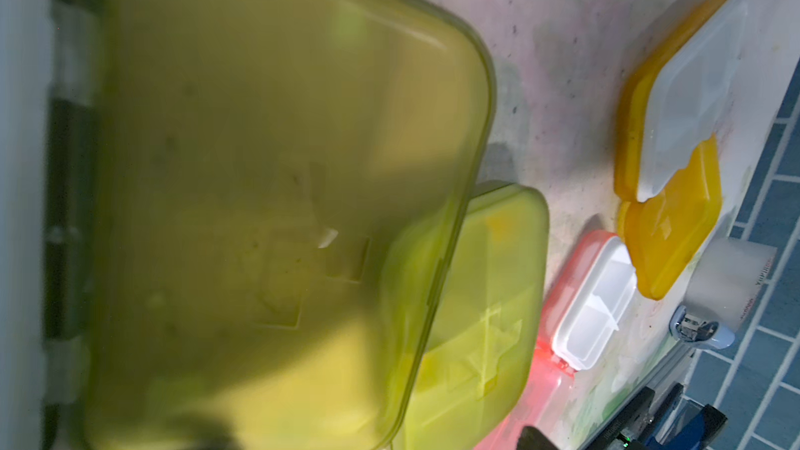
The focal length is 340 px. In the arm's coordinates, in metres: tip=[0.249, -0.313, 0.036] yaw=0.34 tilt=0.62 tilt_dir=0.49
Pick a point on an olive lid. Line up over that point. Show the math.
Olive lid: at (273, 129)
Spot straight below the gripper: (375, 428)
Error right in the image ≈ -0.014 m
Error up in the image ≈ 0.076 m
Image right, in the arm's axes = (cos(yaw), sin(yaw)) = (cos(0.34), sin(0.34)) = (0.943, 0.333)
Image up, in the arm's axes = (-sin(yaw), cos(yaw)) = (-0.333, 0.943)
Move = error right × image right + error up × image up = -0.014 × (0.943, 0.333) + 0.076 × (-0.333, 0.943) = (-0.039, 0.067) m
New position = tip + move = (0.249, -0.313) + (-0.039, 0.067) = (0.210, -0.246) m
Length of the move = √((-0.039)² + 0.067²) = 0.078 m
Lined up before the move (within 0.02 m)? 0.078 ≥ 0.02, so no
